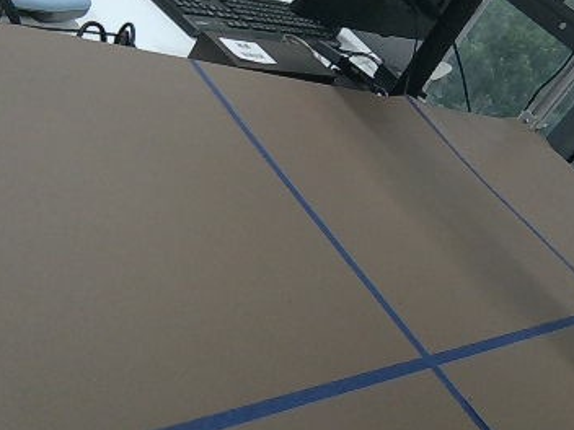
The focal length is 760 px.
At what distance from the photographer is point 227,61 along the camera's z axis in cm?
95.1

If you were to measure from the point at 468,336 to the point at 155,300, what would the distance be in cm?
30.1

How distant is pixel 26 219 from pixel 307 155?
13.62 inches

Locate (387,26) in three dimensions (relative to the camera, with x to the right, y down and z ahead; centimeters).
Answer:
(16.1, -30.2, 119.0)

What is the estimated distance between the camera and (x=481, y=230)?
0.86m

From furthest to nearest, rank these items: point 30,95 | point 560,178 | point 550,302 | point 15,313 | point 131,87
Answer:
point 560,178 → point 550,302 → point 131,87 → point 30,95 → point 15,313

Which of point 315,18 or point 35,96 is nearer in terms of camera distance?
point 35,96

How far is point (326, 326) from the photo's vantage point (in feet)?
1.82

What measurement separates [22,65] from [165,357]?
289mm

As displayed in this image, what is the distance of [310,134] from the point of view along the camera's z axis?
0.81 m

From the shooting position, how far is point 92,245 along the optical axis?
1.591 ft

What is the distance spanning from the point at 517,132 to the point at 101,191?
36.86 inches

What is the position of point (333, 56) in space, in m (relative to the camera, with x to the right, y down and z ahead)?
(0.078, -0.266, 1.248)

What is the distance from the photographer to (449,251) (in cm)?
76.7

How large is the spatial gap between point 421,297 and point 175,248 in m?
0.24

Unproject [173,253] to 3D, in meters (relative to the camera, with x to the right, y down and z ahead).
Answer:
(-0.077, 0.026, 0.523)

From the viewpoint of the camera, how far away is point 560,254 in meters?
0.93

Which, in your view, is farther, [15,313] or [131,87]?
[131,87]

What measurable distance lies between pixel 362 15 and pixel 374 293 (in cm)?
60.9

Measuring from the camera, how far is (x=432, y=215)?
32.04 inches

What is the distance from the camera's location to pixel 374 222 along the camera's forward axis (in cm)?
72.8

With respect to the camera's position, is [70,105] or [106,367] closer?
[106,367]

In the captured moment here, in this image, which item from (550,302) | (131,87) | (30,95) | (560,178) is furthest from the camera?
(560,178)
